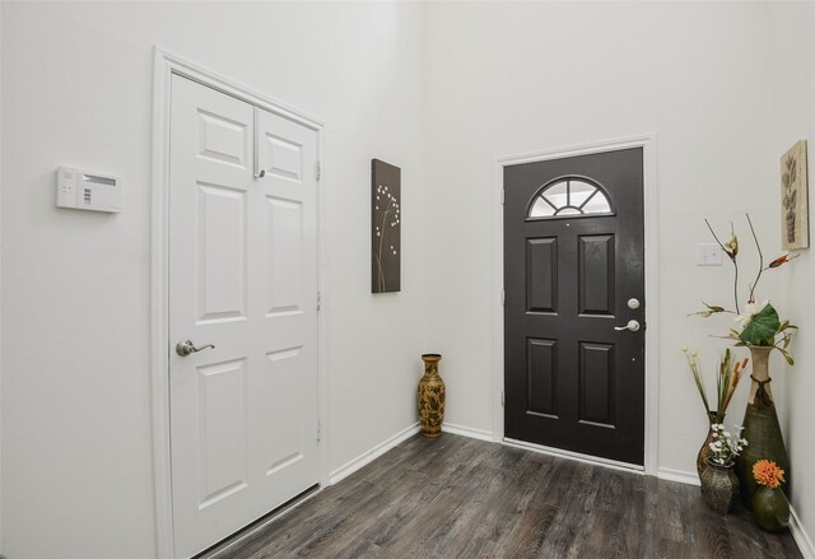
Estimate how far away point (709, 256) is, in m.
2.445
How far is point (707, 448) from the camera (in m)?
2.318
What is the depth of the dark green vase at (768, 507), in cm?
196.6
